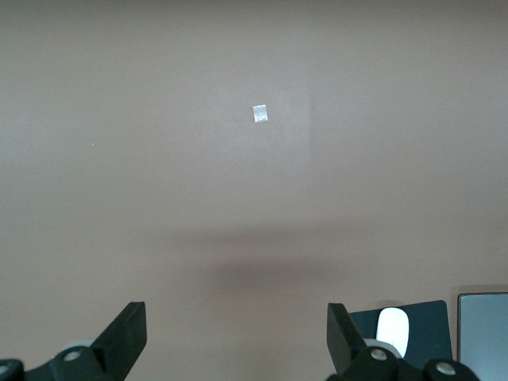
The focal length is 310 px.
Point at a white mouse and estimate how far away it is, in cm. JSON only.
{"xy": [391, 330], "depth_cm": 59.2}
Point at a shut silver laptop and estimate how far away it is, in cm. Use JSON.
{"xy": [484, 333], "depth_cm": 59.3}
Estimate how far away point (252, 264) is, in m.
0.60
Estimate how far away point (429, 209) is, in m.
0.58
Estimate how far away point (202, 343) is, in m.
0.63
